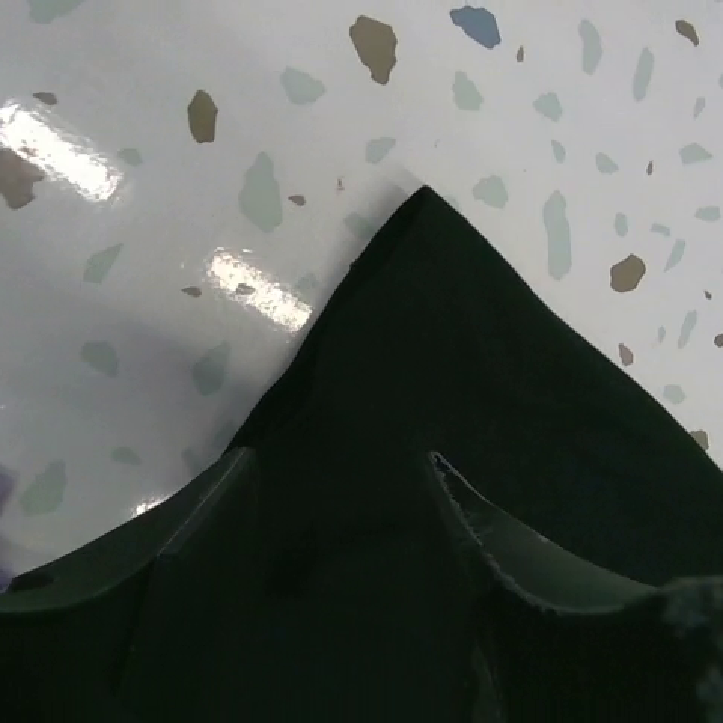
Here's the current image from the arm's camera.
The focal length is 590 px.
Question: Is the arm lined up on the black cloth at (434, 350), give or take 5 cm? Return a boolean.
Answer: True

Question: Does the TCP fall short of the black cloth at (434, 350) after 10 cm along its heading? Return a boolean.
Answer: False

